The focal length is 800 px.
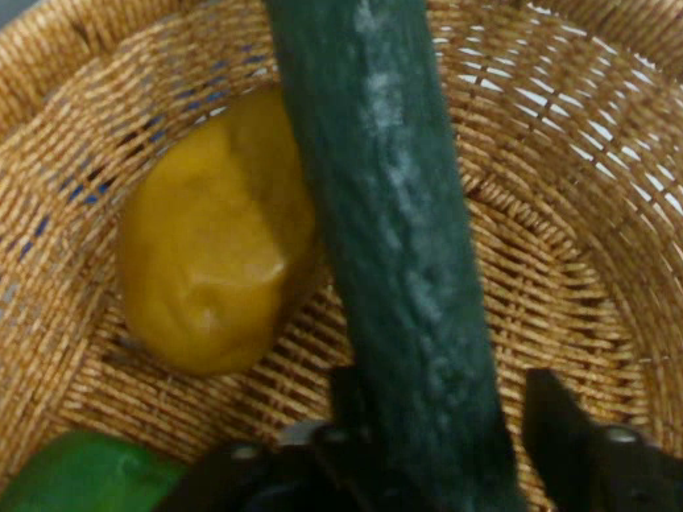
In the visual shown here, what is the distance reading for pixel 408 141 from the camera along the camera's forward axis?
16.9 centimetres

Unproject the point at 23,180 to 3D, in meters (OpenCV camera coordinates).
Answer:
(-0.092, -0.022, 0.228)

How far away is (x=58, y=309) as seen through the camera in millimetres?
247

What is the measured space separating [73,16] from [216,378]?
0.113 meters

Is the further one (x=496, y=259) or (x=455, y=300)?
(x=496, y=259)

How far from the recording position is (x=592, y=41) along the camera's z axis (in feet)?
0.758

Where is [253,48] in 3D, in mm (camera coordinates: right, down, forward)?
(-27, -64, 245)

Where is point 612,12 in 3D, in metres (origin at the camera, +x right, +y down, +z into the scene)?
(0.073, -0.066, 0.222)

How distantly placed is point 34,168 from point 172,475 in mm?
100

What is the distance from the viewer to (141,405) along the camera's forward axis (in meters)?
0.247

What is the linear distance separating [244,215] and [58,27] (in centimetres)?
6.9

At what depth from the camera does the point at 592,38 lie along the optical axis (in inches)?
9.08

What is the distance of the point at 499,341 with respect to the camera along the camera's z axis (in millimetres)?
254

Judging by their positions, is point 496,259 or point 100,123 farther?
point 496,259

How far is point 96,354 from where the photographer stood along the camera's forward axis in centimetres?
25.0

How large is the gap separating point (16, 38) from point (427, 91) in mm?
108

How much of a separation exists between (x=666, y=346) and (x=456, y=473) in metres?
0.112

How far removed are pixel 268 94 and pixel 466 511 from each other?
12.3 centimetres

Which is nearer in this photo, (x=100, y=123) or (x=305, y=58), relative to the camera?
(x=305, y=58)

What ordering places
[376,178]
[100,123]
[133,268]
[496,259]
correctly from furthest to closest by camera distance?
[496,259]
[100,123]
[133,268]
[376,178]

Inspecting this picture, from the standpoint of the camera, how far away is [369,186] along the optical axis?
16.9 cm

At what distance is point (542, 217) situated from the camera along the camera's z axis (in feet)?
0.867

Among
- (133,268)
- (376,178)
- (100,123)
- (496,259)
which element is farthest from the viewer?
(496,259)
